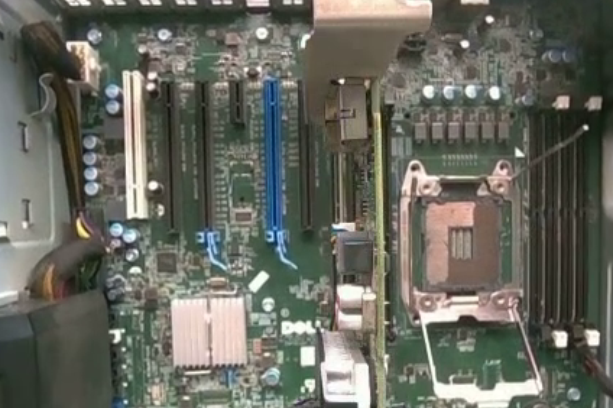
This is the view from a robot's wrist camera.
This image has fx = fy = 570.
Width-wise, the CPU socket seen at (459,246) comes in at 7.7 centimetres.
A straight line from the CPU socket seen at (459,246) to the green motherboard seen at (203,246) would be 15.9 centimetres long.
